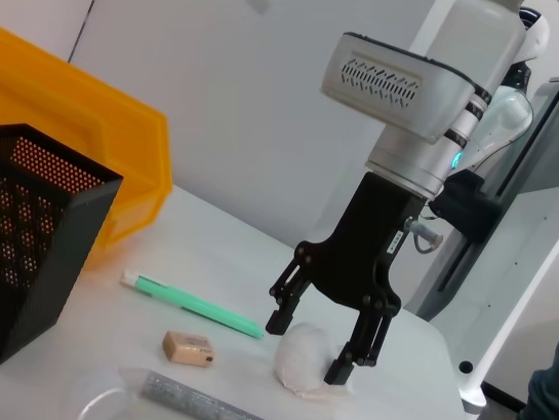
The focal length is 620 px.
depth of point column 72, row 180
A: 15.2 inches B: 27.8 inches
A
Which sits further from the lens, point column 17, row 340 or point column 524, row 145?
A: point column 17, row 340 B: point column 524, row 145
B
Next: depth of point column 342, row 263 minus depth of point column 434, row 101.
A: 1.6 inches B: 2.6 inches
B
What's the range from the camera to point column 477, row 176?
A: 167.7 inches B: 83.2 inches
B
